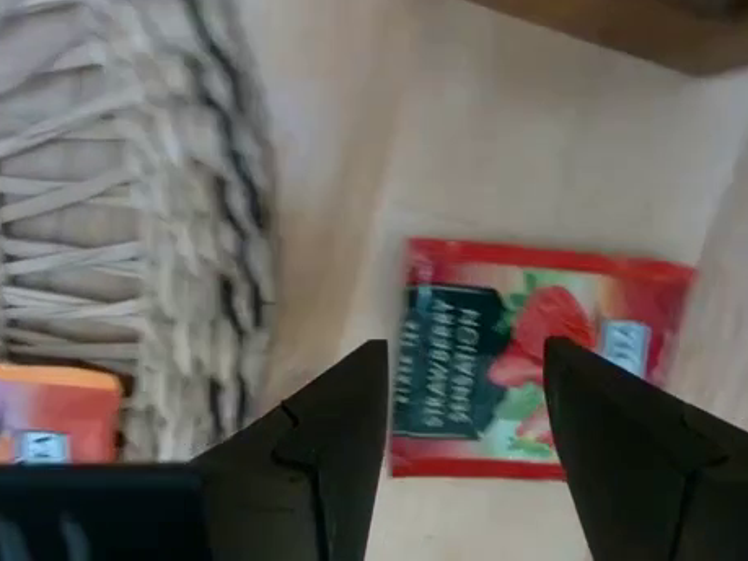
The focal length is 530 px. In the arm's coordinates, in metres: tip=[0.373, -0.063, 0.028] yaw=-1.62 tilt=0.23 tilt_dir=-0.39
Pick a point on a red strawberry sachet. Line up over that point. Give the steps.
Red strawberry sachet: pixel (501, 297)
Where the gripper would land: (452, 331)
Gap right in the picture ≈ 0.013 m
Gap up in the picture ≈ 0.009 m
Picture right, in the arm's axes = (cos(yaw), sin(yaw)) = (cos(-1.62), sin(-1.62)) = (-0.049, -0.999)
Picture up, in the arm's axes = (-sin(yaw), cos(yaw)) = (0.999, -0.049)
Move = gap right × picture right + gap up × picture up = 0.013 × (-0.049, -0.999) + 0.009 × (0.999, -0.049) = (0.008, -0.013) m
New position = tip + move = (0.373, -0.063) + (0.008, -0.013) = (0.381, -0.076) m
Length of the move = √(0.008² + (-0.013)²) = 0.015 m
Lined up to begin with (within 0.02 m)? 0.015 < 0.02, so yes
